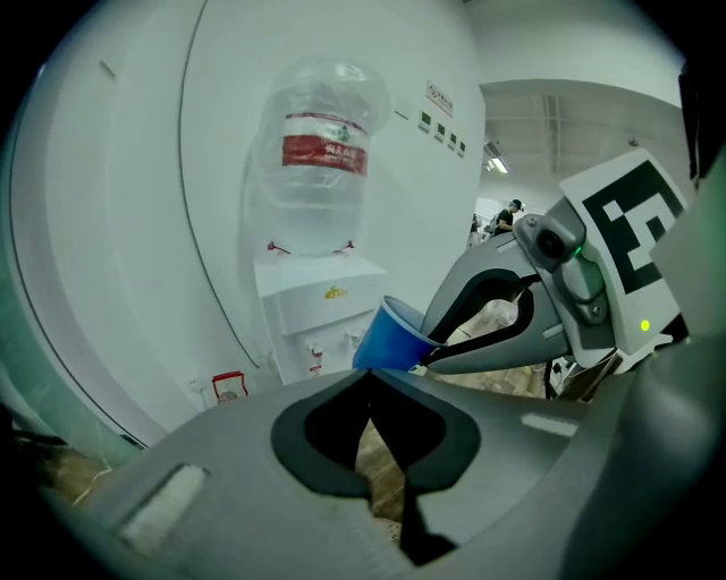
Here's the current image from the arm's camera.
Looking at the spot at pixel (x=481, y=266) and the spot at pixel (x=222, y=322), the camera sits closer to the spot at pixel (x=481, y=266).
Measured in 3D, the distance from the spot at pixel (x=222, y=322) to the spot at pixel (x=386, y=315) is 583 millimetres.
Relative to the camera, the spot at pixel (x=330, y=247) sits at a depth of 392 millimetres.
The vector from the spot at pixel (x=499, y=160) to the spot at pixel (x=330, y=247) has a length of 5673 millimetres.
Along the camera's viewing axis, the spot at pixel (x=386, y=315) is 128 millimetres out.
